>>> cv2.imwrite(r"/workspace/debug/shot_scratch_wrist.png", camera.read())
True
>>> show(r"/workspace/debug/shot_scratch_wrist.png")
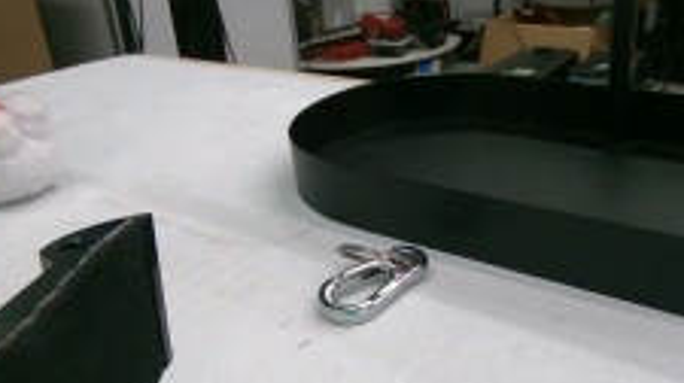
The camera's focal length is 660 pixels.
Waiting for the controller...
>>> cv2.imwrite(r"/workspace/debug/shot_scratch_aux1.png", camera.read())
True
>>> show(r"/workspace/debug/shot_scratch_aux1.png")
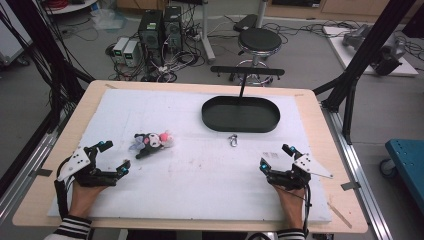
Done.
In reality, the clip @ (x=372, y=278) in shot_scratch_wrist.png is 35 mm wide.
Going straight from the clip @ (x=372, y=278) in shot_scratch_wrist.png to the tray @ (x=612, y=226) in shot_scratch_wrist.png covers 91 mm.
